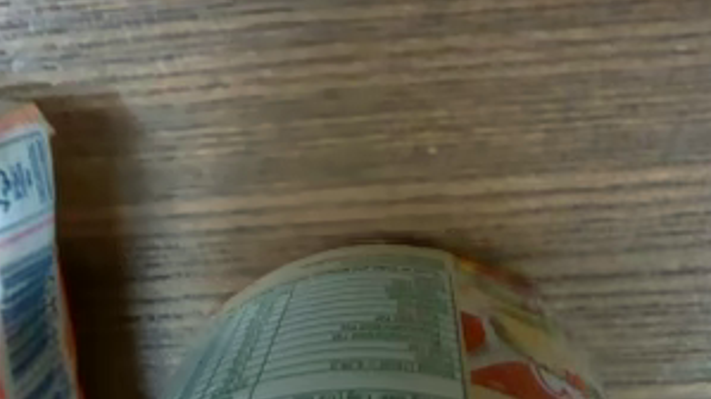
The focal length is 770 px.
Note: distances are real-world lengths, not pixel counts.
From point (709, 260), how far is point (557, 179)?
26mm

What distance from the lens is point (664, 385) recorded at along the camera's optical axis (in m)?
0.119

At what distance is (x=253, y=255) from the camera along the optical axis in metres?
0.117

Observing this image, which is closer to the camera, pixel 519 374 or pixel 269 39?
pixel 519 374

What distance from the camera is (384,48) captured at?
0.107 metres

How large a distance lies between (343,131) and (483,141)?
20 mm

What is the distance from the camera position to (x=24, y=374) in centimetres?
10.4

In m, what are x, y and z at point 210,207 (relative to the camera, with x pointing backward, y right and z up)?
(-0.116, -0.021, -0.001)

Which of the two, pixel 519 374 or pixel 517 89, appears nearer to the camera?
pixel 519 374

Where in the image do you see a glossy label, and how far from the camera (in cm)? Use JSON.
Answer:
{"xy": [326, 369], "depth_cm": 8.0}

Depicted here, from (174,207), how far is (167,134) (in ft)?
0.037

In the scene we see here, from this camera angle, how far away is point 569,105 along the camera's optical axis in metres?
0.107

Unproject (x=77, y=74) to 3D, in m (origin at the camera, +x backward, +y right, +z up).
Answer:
(-0.111, -0.040, 0.018)

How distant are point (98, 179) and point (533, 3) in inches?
2.66

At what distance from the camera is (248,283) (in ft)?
0.390

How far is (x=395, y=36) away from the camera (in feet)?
0.349

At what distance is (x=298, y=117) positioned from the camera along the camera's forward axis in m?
0.111
